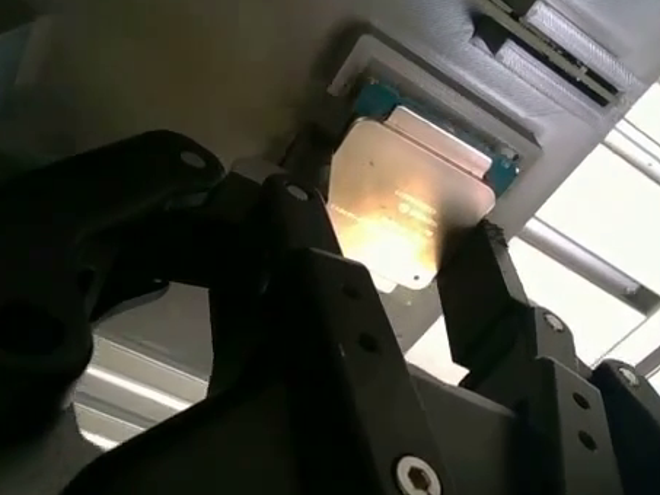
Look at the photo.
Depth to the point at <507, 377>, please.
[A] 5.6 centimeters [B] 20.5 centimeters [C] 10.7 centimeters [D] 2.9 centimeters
C
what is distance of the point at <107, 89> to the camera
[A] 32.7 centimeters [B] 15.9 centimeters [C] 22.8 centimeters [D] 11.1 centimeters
B
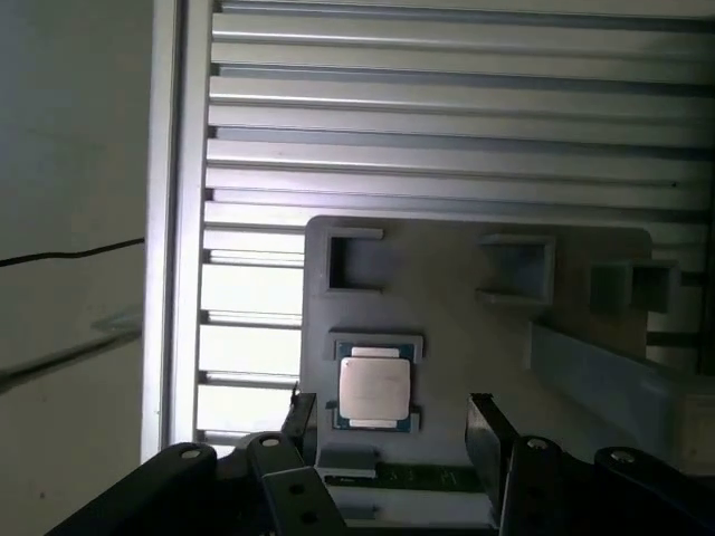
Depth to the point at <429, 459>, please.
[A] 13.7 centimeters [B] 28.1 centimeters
B
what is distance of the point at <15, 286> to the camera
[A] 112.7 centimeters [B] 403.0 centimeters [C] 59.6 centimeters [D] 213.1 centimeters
A
